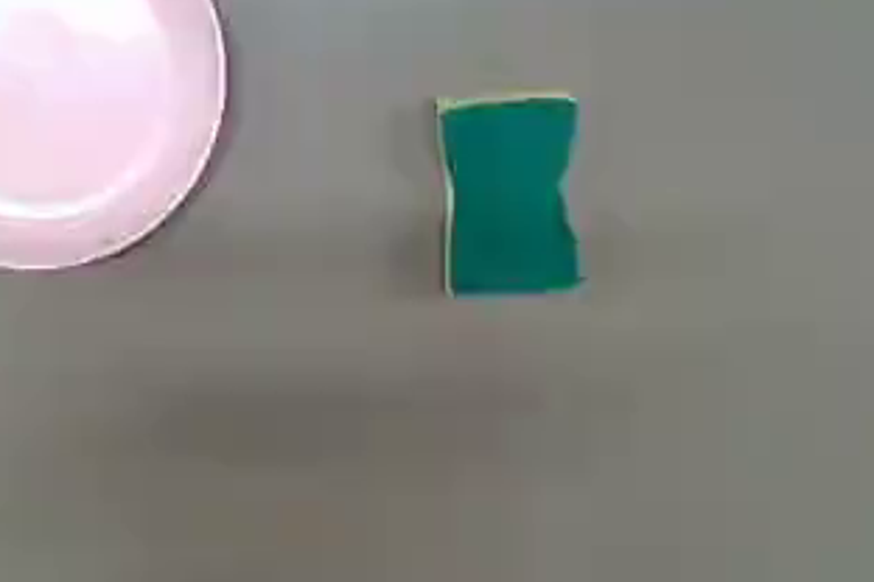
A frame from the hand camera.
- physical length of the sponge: 10.4 cm
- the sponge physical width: 6.4 cm
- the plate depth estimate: 55.7 cm
